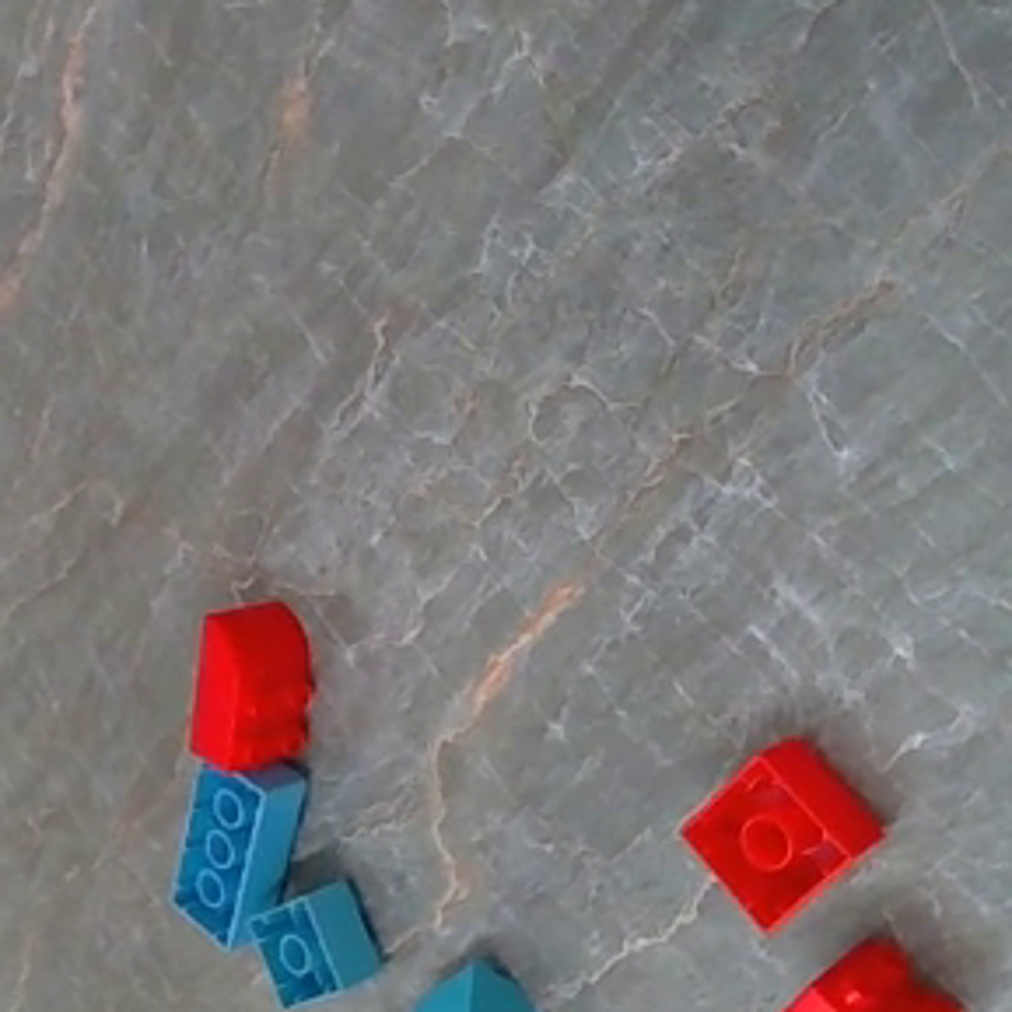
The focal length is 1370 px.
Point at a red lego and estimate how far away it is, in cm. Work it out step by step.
Pixel: (782, 828)
Edges: (725, 881), (839, 778)
Size in the image = sqrt((839 - 725)^2 + (881 - 778)^2) = 154 px
Physical size: about 3.6 cm
Depth = focal length * physical size / size in the image = 1370 * 3.6 / 154 = 32.0 cm
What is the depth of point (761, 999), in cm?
34.9
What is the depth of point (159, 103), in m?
0.446
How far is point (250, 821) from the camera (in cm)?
44.3
